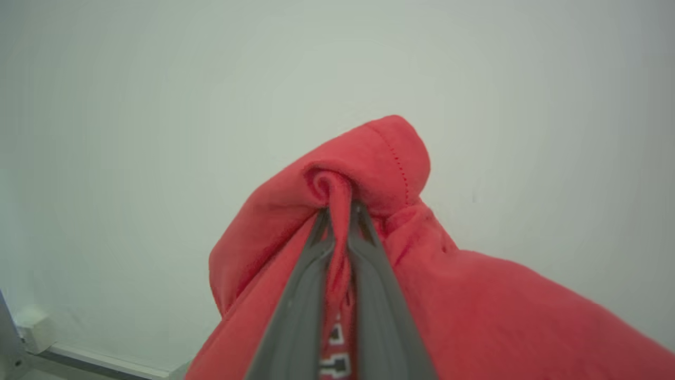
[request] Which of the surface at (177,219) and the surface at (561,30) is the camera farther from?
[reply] The surface at (177,219)
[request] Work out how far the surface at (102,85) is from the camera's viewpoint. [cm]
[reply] Roughly 46.0 centimeters
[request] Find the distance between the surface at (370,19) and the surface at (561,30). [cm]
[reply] Roughly 29.1 centimeters
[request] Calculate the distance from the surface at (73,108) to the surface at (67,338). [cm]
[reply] Roughly 58.0 centimeters
